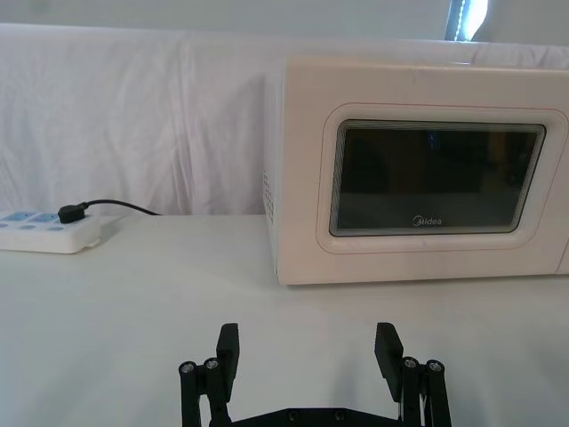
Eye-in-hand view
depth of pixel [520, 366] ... 30.8 centimeters.
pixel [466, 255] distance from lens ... 41.1 centimeters.
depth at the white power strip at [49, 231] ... 46.8 centimeters.
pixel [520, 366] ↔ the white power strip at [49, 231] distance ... 56.0 centimeters.
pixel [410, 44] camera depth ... 63.3 centimeters.
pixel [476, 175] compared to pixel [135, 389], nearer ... Pixel [135, 389].
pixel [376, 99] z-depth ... 32.5 centimeters.
